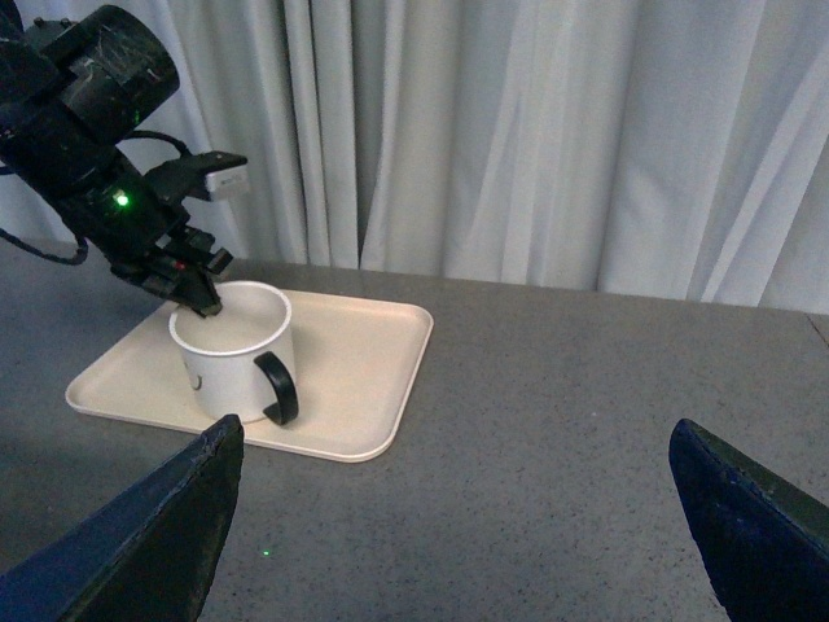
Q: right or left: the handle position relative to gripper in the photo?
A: Left
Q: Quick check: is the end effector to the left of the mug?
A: Nope
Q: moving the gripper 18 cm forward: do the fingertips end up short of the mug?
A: Yep
